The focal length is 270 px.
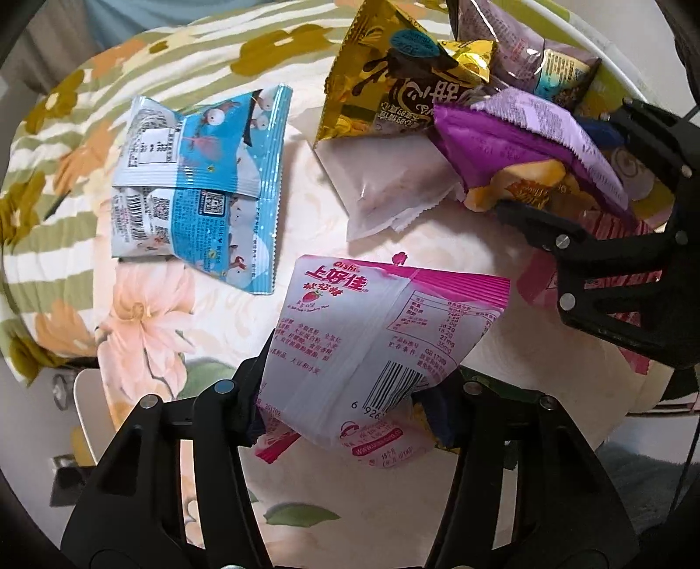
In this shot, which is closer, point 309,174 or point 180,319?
point 180,319

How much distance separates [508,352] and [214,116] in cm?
20.6

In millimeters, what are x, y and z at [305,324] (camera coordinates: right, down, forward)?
(-15, 19, 90)

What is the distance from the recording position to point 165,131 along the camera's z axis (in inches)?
3.75

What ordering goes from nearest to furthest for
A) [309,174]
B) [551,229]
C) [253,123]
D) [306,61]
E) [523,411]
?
[523,411] < [551,229] < [253,123] < [309,174] < [306,61]

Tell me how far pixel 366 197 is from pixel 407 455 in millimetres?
115

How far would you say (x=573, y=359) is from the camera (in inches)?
5.27

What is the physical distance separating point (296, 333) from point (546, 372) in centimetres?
15.8

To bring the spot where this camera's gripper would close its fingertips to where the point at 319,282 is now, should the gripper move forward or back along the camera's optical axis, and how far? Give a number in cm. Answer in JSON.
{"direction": "back", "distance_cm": 2.3}

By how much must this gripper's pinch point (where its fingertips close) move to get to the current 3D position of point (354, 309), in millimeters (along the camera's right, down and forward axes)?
(2, -21, -38)

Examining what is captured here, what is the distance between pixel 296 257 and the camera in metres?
0.149

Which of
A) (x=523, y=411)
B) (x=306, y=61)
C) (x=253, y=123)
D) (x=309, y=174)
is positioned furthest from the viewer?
(x=306, y=61)

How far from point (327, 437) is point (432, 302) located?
56 millimetres

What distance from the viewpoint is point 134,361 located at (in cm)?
12.2

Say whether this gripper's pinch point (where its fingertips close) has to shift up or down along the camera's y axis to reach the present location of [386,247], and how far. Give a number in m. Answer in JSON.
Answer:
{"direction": "up", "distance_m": 0.048}

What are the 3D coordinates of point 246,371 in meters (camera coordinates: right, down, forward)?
(-0.035, 0.034, 0.082)

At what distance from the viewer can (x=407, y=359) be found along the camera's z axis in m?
0.076

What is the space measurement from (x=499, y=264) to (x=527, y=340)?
0.172 feet

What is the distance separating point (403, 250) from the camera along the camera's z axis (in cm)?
15.2

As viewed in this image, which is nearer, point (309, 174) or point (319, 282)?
point (319, 282)

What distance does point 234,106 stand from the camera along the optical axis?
11.0 cm

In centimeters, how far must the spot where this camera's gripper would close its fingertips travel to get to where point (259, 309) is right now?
5.1

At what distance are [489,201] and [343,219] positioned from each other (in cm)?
8.2

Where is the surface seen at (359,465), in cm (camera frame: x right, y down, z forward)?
(0.5, 10.4, 11.7)

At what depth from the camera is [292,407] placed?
0.069 meters

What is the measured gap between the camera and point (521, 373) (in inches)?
5.21
